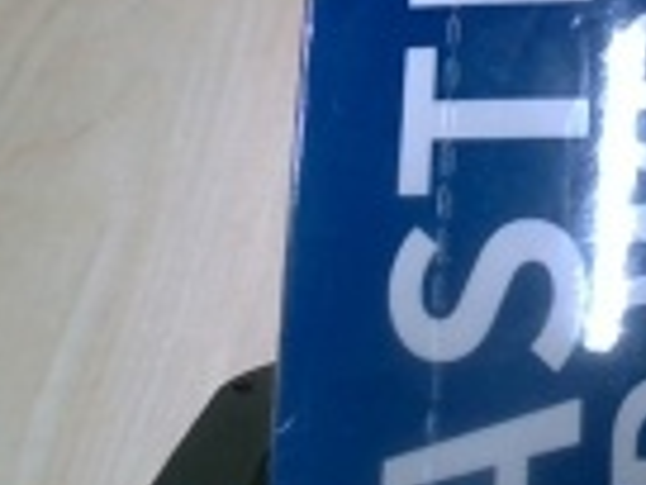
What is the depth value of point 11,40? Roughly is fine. ~24 centimetres
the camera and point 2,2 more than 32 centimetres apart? No
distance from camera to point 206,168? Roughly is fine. ~23 centimetres
